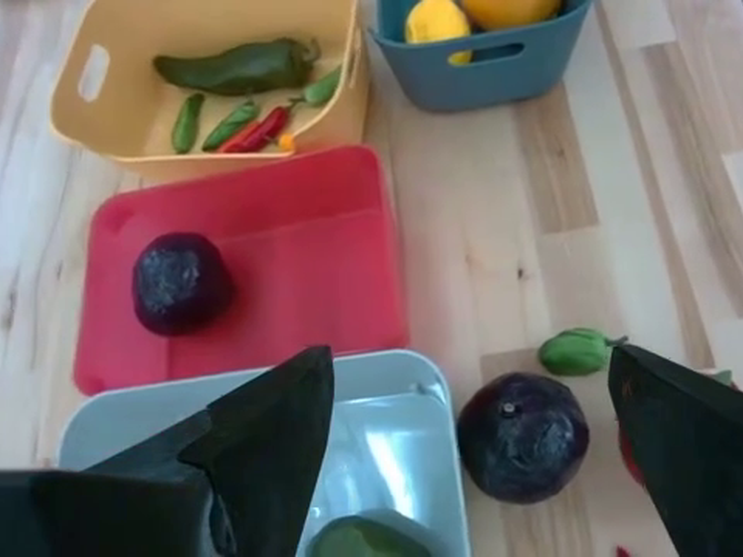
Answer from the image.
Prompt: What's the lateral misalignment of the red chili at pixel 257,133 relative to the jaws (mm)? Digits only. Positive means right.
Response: -138

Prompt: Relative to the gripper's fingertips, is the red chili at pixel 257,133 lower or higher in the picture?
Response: higher

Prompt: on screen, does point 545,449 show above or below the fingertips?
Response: below

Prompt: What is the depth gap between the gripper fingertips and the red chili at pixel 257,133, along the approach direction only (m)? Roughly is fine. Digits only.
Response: 0.30

